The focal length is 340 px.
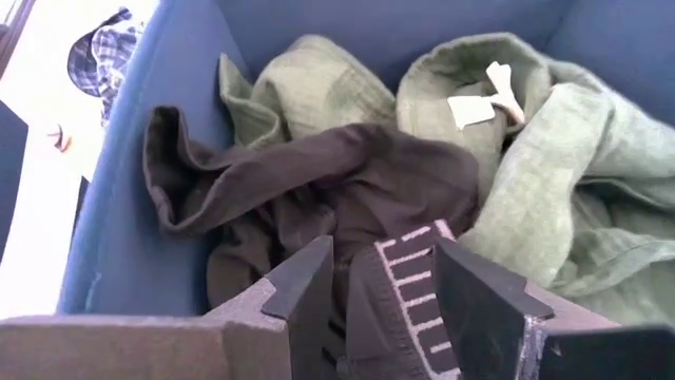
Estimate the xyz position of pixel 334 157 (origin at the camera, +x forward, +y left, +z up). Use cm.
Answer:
(15.2, 0.2, 1.6)

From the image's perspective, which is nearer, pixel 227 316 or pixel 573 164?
pixel 227 316

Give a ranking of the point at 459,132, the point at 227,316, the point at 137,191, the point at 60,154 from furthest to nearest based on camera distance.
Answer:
the point at 60,154
the point at 459,132
the point at 137,191
the point at 227,316

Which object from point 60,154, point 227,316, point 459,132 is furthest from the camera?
point 60,154

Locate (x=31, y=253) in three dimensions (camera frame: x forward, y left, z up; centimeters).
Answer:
(24.1, 22.1, -4.3)

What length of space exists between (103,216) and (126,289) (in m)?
0.027

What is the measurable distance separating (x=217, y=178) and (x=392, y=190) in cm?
7.8

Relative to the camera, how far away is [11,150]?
23.8 centimetres

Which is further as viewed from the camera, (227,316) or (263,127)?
(263,127)

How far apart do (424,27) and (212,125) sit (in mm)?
158

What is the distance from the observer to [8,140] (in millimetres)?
237

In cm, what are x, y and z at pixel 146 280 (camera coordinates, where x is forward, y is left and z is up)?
(12.8, 7.3, -3.3)

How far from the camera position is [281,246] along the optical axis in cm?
16.0

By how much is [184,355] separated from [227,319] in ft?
0.074

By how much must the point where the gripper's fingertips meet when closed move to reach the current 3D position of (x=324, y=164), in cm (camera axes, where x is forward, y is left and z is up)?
(4.1, 1.7, 3.2)

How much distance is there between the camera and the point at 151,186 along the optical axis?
0.125m

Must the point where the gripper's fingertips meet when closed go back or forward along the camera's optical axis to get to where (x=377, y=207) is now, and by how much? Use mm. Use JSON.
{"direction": "forward", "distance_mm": 49}

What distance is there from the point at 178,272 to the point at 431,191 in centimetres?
11.8

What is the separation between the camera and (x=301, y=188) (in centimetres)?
16.3

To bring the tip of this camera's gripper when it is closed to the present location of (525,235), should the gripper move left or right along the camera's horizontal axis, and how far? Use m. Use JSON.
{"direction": "right", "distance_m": 0.066}

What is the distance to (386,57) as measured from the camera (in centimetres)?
24.9

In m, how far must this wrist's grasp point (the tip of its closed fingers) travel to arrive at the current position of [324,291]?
0.025

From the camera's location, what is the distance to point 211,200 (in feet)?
0.423

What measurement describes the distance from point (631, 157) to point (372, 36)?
165 mm

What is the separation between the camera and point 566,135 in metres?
0.151

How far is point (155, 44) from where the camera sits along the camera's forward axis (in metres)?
0.143

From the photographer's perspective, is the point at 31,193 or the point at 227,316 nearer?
the point at 227,316
